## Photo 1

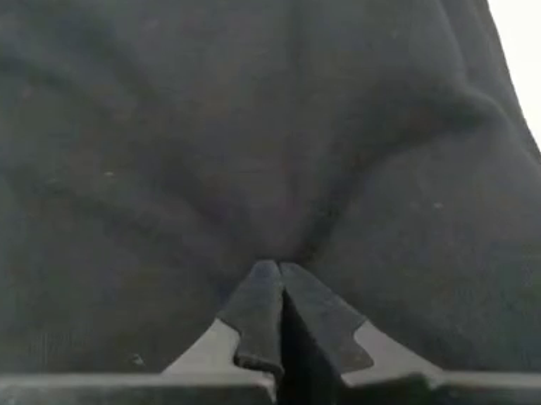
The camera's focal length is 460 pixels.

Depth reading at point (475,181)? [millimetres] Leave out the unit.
139
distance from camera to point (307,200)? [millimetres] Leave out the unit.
139
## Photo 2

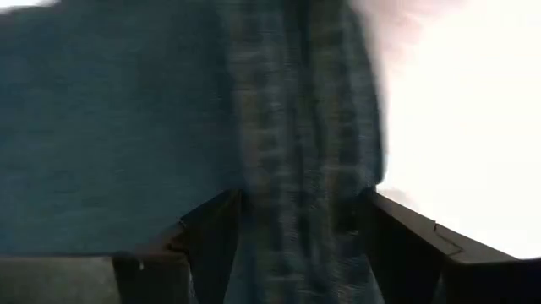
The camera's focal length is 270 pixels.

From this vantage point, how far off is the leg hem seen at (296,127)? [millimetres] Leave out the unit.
110
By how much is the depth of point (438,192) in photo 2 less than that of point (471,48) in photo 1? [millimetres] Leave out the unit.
51
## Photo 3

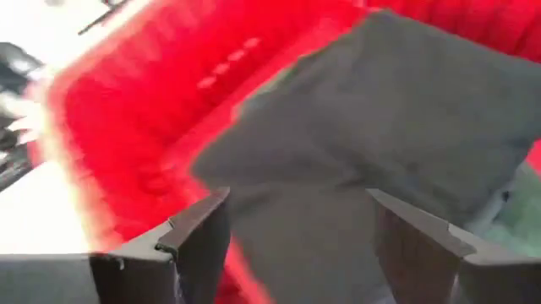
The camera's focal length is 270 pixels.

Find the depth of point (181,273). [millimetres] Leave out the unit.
61
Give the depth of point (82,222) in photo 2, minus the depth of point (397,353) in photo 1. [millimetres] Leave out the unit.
56
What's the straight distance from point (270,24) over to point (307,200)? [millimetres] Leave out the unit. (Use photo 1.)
64
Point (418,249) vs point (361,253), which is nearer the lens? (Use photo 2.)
point (418,249)
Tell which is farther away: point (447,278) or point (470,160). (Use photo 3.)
point (470,160)
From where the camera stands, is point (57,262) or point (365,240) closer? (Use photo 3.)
point (57,262)
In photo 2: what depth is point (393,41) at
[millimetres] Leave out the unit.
108
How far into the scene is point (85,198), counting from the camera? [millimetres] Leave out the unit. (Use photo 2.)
121
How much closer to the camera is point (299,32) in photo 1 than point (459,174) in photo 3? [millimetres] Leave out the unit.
61
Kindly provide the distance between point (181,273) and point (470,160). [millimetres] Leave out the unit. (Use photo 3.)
238
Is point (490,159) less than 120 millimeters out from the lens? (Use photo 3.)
no
